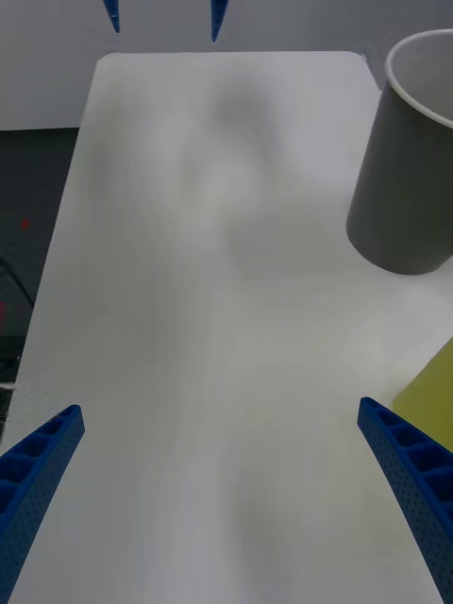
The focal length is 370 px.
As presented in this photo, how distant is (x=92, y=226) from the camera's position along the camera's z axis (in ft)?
1.82

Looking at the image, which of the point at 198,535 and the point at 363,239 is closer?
the point at 198,535

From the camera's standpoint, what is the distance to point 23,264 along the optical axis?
1466mm

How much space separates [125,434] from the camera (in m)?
0.40

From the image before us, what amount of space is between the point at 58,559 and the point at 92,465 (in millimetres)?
83

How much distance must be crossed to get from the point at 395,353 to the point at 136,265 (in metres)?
0.36

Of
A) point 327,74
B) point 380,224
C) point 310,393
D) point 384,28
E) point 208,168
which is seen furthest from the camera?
point 384,28

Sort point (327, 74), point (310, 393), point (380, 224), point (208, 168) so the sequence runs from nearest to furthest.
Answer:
point (310, 393)
point (380, 224)
point (208, 168)
point (327, 74)

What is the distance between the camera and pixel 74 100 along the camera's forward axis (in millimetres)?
1776

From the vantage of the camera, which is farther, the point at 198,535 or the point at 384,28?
the point at 384,28

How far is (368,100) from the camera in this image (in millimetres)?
758

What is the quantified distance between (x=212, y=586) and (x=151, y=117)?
0.74 meters

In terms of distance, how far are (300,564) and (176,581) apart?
116mm

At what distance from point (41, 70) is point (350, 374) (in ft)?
6.28

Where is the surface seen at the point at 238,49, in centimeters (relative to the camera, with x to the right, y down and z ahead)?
(7.1, -115.1, 165.3)

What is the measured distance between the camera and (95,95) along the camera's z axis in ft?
2.44

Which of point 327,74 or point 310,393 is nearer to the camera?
point 310,393

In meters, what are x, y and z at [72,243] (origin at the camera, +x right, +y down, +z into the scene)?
(-0.218, -0.088, 0.536)

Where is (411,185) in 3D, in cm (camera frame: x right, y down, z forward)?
(20.4, -12.9, 39.8)

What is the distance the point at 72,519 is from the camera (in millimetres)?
356

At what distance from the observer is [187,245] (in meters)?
0.55

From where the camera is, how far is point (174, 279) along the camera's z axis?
0.51m

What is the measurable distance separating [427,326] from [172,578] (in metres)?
0.41
